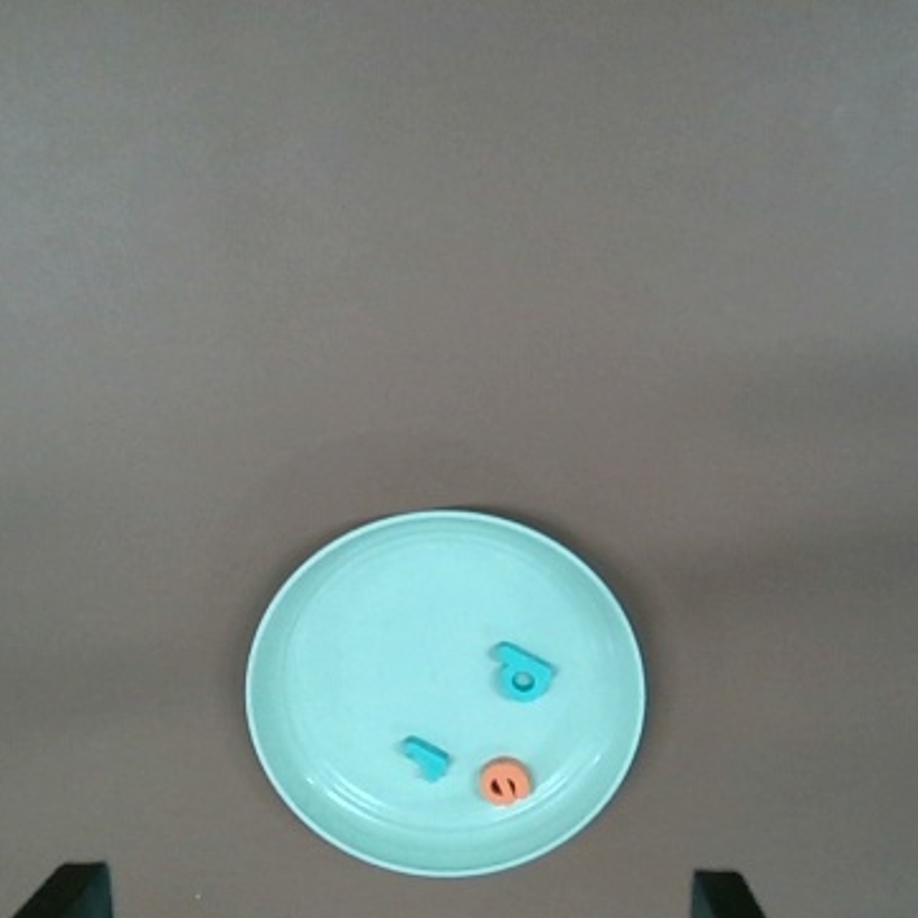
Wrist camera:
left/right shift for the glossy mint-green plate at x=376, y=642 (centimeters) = left: 3.6
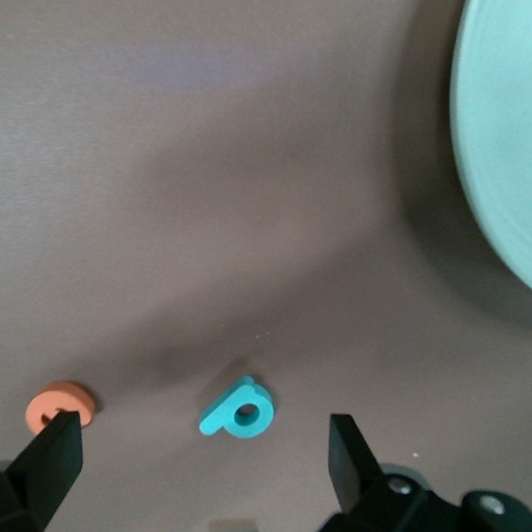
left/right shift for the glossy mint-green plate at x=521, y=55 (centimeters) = right: 11.9
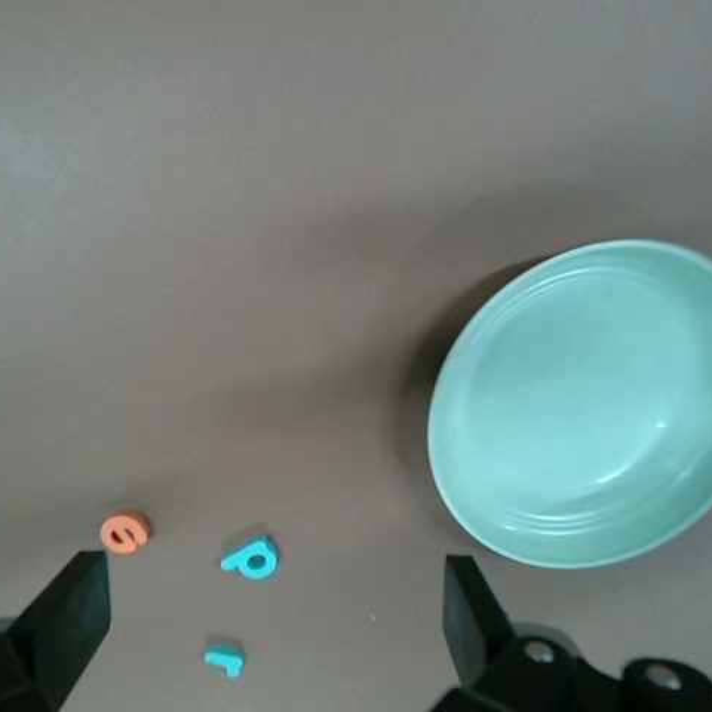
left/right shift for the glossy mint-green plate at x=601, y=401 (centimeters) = right: 18.1
